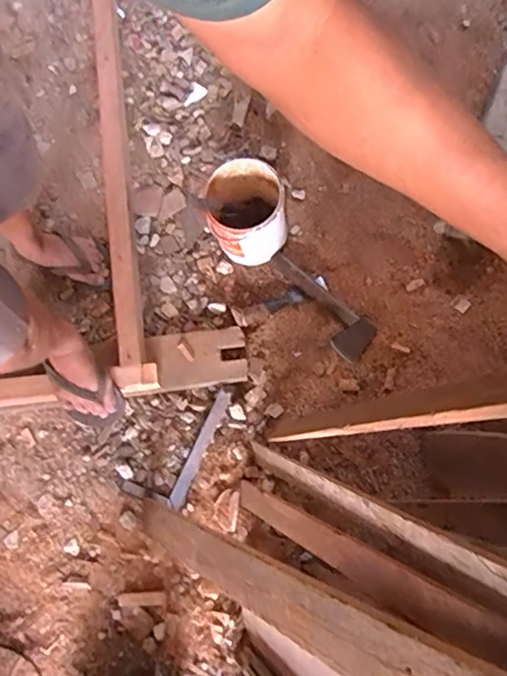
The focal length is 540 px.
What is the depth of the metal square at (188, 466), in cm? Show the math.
Opposite edges: (126, 493), (231, 393)
Actual size ≈ 34.0 cm
Size in the image = √((231 - 126)² + (493 - 393)²) = 145 px
Depth = focal length · actual size / size in the image = 540 · 34.0 / 145 = 126.6 cm
